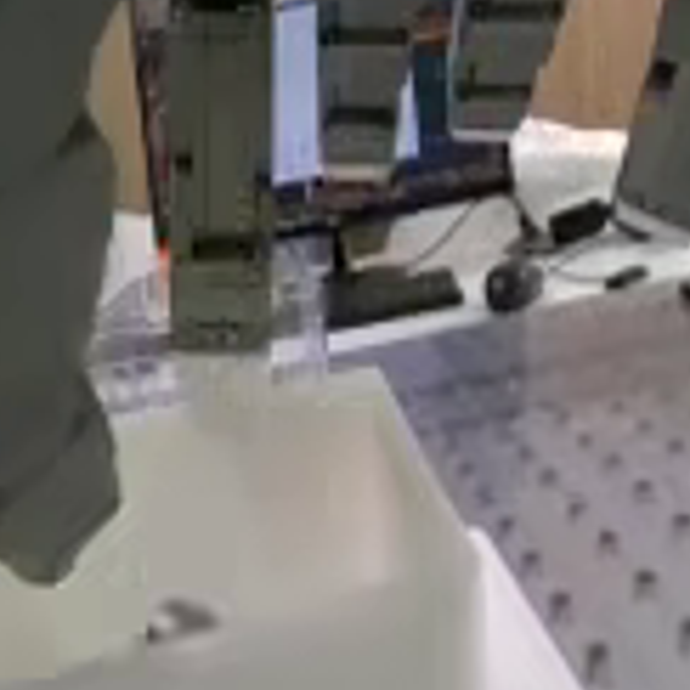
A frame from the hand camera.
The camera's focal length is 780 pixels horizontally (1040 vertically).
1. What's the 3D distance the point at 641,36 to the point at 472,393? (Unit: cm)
Measured in 3D, the distance from the point at 641,36 to the point at 472,393 is 256.3 centimetres.
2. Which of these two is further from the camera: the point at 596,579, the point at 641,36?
Of the point at 596,579 and the point at 641,36, the one farther from the camera is the point at 641,36.
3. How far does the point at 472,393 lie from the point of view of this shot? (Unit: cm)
The distance between the camera and the point at 472,393 comes out to 38.6 centimetres.
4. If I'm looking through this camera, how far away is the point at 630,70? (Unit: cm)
The z-distance from the camera to the point at 630,70 is 264.6 centimetres.
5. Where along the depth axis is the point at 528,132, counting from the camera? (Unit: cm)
From the lens, the point at 528,132 is about 118.8 centimetres away.
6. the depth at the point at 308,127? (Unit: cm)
The distance between the lens and the point at 308,127 is 113.5 centimetres.
